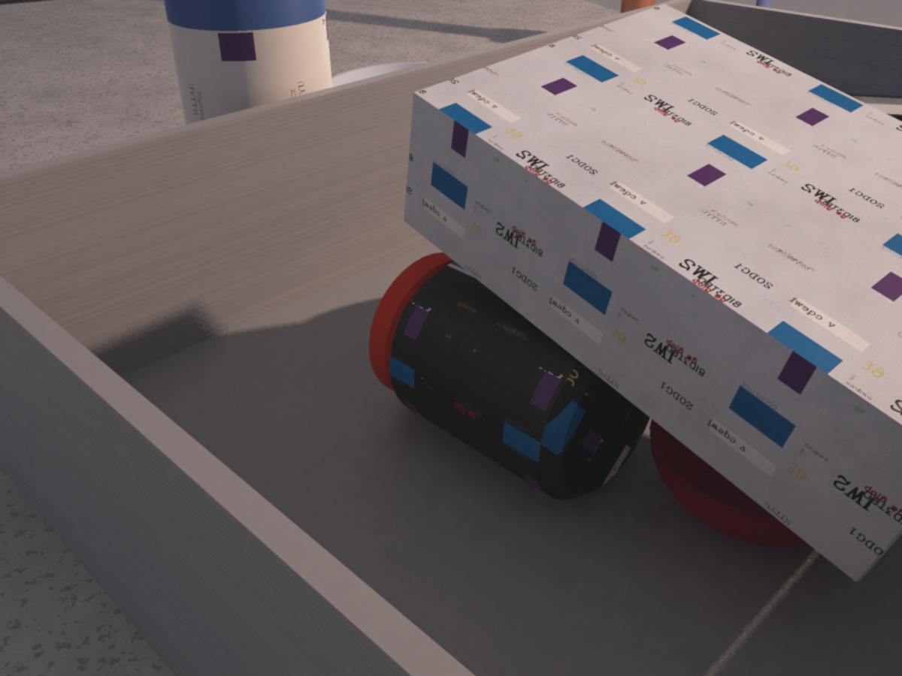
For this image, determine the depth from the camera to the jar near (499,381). 33.6 cm
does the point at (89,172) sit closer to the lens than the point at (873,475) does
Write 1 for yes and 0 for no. 0
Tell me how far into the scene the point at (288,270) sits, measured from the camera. 49.9 cm
